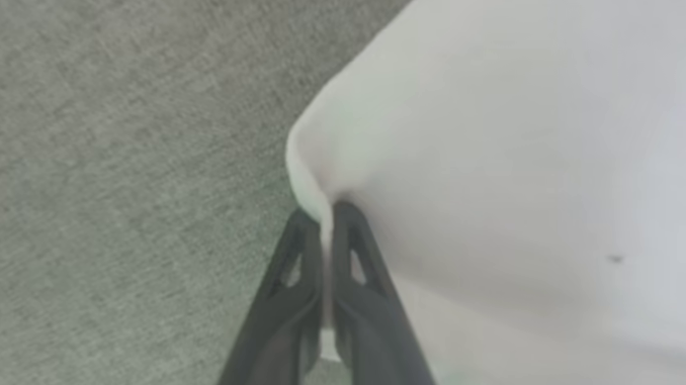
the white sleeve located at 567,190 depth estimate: 99 millimetres
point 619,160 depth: 97 millimetres
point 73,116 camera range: 101 millimetres
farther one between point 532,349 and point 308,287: point 532,349
